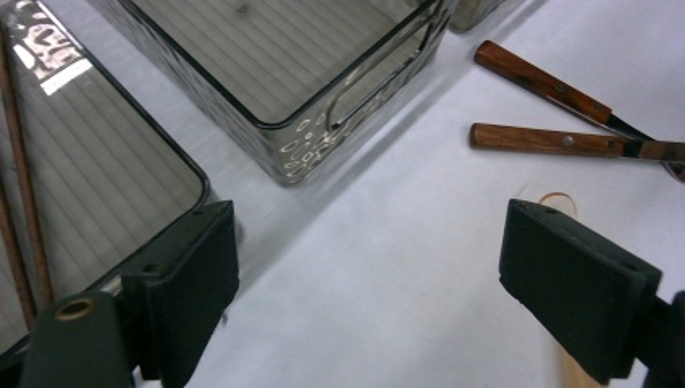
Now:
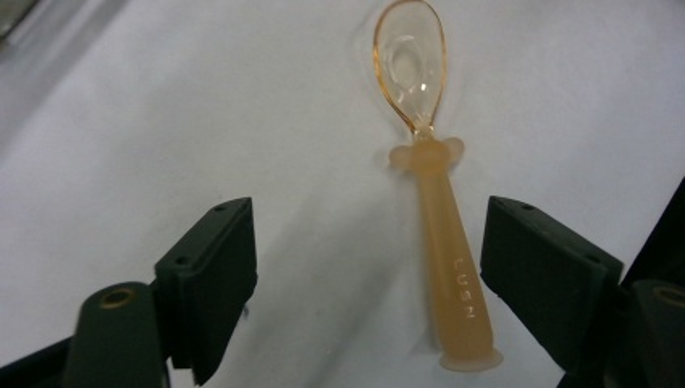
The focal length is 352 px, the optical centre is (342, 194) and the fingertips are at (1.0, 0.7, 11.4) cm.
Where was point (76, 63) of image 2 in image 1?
[340, 194]
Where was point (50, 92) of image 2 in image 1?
[323, 210]
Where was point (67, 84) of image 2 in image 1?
[333, 207]
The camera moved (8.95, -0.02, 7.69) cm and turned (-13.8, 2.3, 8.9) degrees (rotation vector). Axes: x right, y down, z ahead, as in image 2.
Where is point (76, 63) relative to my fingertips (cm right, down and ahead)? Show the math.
In image 1: (340, 194)
Lens distortion: small
With the camera's turn undone = (340, 194) rotated by (13.8, -2.3, -8.9) degrees = (319, 109)
Shift in x = 319 - 76 = 243 px
Pixels from centre = 319 - 342 = -23 px
Depth = (focal length · move right - pixels from centre · move ahead) / shift = (352 · 8.95 - (-23) · 7.69) / 243 = (3150.4 - (-176.87)) / 243 = 3327.27 / 243 = 13.7 cm
Right of the camera = (x - centre x) · depth / focal length = (76 - 342) · 13.7 / 352 = -10.4 cm
Down from the camera = (y - centre y) · depth / focal length = (63 - 194) · 13.7 / 352 = -5.1 cm
Offset = (right, down, depth) - fingertips = (-10.4, -5.1, 13.7) - (1.0, 0.7, 11.4) = (-11.4, -5.8, 2.3) cm
Between the fingers? no
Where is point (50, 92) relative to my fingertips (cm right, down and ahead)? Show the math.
In image 1: (323, 210)
Lens distortion: small
With the camera's turn undone = (323, 210) rotated by (13.8, -2.3, -8.9) degrees = (304, 129)
Shift in x = 304 - 50 = 254 px
Pixels from centre = 304 - 342 = -38 px
Depth = (focal length · move right - pixels from centre · move ahead) / shift = (352 · 8.95 - (-38) · 7.69) / 254 = (3150.4 - (-292.22)) / 254 = 3442.62 / 254 = 13.6 cm
Right of the camera = (x - centre x) · depth / focal length = (50 - 342) · 13.6 / 352 = -11.3 cm
Down from the camera = (y - centre y) · depth / focal length = (92 - 194) · 13.6 / 352 = -3.9 cm
Offset = (right, down, depth) - fingertips = (-11.3, -3.9, 13.6) - (1.0, 0.7, 11.4) = (-12.3, -4.6, 2.2) cm
Between the fingers? no
